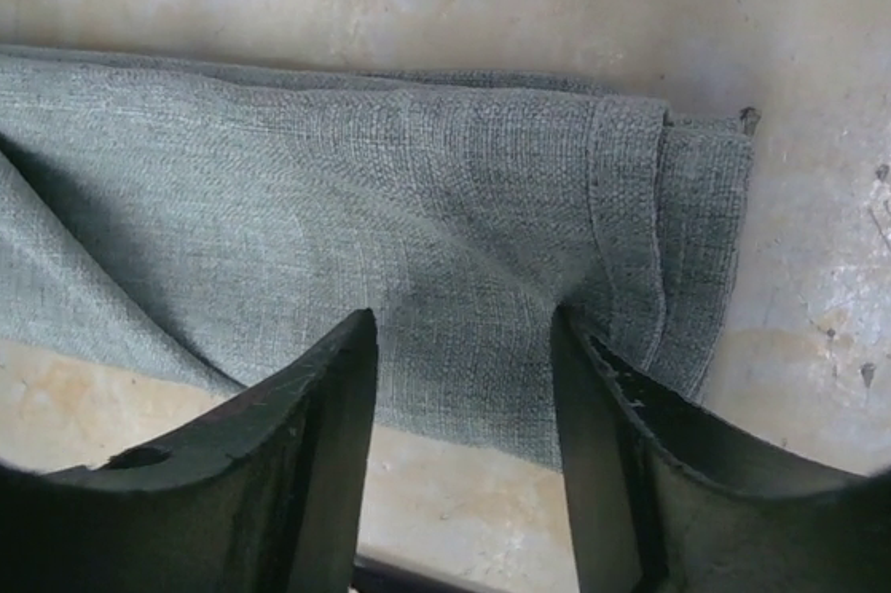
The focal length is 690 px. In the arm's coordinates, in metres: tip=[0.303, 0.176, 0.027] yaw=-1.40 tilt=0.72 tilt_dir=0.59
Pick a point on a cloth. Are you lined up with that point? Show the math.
Cloth: at (142, 214)
Going straight down, the gripper lands at: (466, 321)
Offset right in the image: about -0.083 m
Offset up in the image: about 0.018 m
Image right, in the arm's axes = (cos(yaw), sin(yaw)) = (cos(-1.40), sin(-1.40)) = (0.170, -0.985)
Image up, in the arm's axes = (-sin(yaw), cos(yaw)) = (0.985, 0.170)
Move = offset right * image right + offset up * image up = -0.083 * (0.170, -0.985) + 0.018 * (0.985, 0.170) = (0.004, 0.085) m
New position = tip + move = (0.303, 0.176) + (0.004, 0.085) = (0.307, 0.261) m
Distance to move = sqrt(0.004^2 + 0.085^2) = 0.085 m
Lined up (within 0.02 m)? 0.085 >= 0.02, so no
